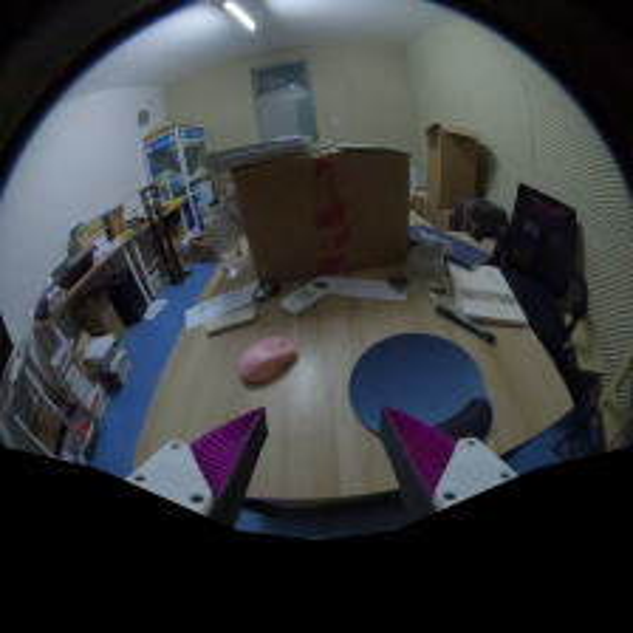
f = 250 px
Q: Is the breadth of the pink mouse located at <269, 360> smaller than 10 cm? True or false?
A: true
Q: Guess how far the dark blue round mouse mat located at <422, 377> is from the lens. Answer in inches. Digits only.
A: 14.2
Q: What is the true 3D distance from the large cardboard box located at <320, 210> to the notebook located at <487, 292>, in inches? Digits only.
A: 17.5
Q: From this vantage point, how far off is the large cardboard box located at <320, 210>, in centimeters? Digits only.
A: 53.0
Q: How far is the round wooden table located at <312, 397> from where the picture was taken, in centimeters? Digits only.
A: 36.7
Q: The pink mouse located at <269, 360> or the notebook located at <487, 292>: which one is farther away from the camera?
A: notebook
